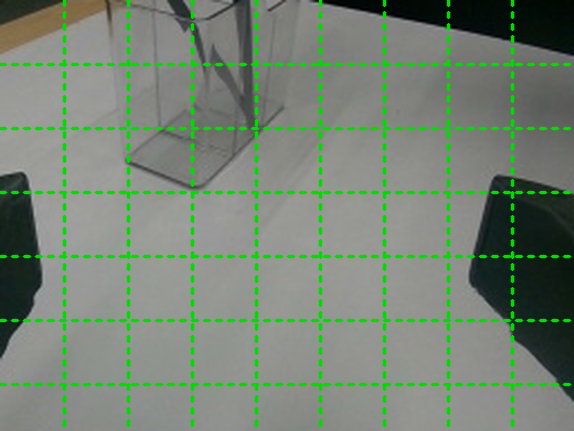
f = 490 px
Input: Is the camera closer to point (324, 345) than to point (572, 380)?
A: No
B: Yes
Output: A
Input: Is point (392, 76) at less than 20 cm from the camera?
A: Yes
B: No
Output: B
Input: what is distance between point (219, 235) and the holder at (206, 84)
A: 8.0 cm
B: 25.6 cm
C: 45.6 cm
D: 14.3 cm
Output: A
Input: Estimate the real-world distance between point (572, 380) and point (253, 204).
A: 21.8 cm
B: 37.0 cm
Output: A
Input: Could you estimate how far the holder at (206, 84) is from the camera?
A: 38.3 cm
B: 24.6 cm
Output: B
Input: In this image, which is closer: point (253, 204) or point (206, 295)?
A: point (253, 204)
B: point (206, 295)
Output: B
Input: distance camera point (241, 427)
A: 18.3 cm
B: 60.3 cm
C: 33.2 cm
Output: A
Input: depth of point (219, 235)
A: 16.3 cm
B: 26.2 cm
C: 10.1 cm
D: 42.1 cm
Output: B
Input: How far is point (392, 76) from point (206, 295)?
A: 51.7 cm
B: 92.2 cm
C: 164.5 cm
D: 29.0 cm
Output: D
